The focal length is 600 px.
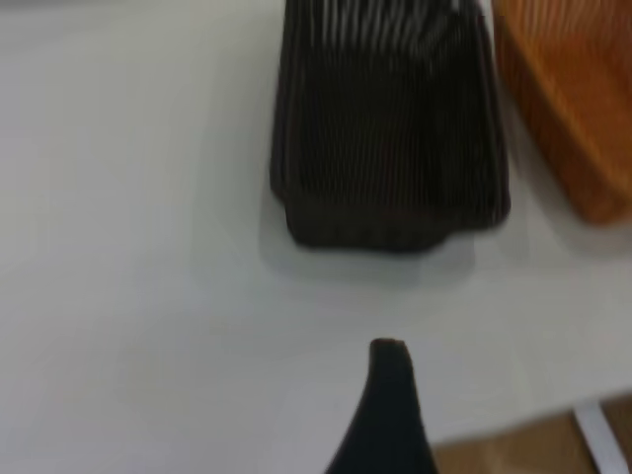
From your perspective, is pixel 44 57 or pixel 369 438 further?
pixel 44 57

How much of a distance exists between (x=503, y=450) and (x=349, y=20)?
3.248ft

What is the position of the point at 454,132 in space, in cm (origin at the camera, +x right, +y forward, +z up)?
(12.5, 57.6, 10.6)

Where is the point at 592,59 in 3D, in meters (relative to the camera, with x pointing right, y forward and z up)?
(0.317, 0.717, 0.217)

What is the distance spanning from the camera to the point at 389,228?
1.603 ft

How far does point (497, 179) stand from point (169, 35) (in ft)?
1.392

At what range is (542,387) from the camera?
0.524m

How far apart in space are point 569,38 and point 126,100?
1.670 feet

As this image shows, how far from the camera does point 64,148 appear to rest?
605mm

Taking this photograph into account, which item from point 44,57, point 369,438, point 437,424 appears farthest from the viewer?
point 44,57

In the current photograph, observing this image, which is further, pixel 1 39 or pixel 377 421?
pixel 1 39

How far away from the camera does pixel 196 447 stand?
0.472 metres

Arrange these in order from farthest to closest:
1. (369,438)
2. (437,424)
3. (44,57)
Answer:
(44,57)
(437,424)
(369,438)

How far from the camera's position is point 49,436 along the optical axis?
467 mm

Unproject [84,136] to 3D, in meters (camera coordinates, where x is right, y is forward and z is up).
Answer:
(-0.240, 0.614, 0.109)

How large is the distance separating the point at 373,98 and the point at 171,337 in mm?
333

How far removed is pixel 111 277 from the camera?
0.539 m

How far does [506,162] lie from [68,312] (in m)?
0.388

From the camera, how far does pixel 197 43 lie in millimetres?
698

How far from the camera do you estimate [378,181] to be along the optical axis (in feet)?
1.975

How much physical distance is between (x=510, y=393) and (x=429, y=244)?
5.66 inches

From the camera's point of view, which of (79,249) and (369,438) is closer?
(369,438)

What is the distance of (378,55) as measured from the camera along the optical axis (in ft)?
2.266
